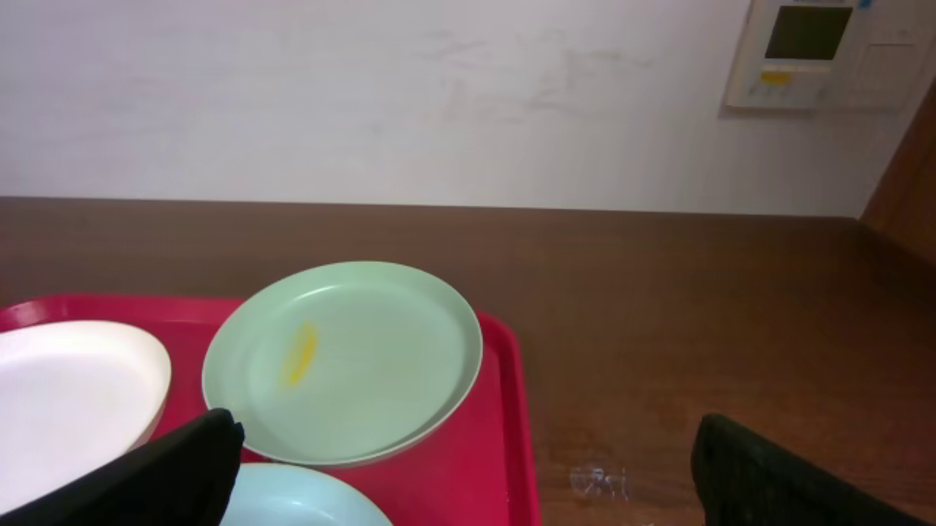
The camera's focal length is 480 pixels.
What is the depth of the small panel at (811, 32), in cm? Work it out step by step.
Actual size ~ 7.8 cm
Endpoints: (772, 31), (842, 34)
Size in pixels = sqrt((842 - 772)**2 + (34 - 31)**2) = 70 px
Distance = focal length * actual size / size in pixels = 480 * 7.8 / 70 = 53.5 cm
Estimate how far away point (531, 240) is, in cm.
54.9
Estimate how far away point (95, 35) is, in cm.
51.8
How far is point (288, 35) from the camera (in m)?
0.521
